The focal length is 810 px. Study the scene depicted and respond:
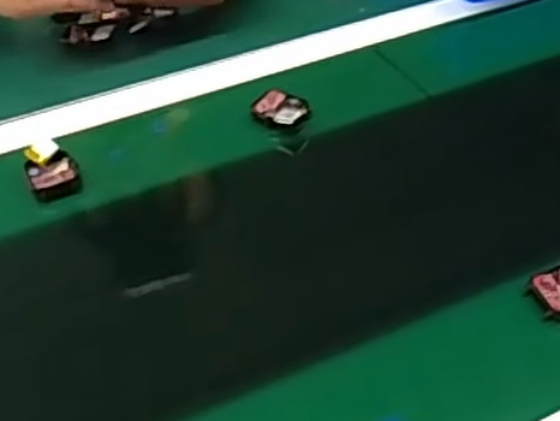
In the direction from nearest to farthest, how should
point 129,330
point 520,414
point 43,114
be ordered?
point 520,414, point 43,114, point 129,330

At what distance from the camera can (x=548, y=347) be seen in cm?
48.4

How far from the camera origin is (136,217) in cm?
121.1

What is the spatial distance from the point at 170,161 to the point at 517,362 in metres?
0.32

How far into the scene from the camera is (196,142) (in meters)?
0.67

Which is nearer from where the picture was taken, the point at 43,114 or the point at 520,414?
the point at 520,414

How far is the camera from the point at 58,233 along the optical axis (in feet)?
3.80

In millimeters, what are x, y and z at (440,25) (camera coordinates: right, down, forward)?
(158, -181, 782)

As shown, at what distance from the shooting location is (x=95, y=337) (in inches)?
47.47

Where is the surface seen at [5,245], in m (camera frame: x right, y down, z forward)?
(-0.361, 0.045, 1.108)

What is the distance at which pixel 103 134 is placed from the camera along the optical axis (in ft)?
2.20

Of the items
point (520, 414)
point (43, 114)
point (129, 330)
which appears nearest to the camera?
point (520, 414)

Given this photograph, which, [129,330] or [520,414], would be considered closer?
[520,414]

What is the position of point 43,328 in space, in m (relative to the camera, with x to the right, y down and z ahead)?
(-0.324, 0.162, 1.158)

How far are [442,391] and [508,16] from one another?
1.463 feet

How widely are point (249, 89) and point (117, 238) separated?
0.57 meters

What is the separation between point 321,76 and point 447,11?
167 mm

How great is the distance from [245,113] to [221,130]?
25mm

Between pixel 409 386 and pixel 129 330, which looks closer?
pixel 409 386

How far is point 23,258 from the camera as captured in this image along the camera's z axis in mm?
1126

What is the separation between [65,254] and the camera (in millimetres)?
1166

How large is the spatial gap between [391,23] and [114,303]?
2.126 feet

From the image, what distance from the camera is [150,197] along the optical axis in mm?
1217
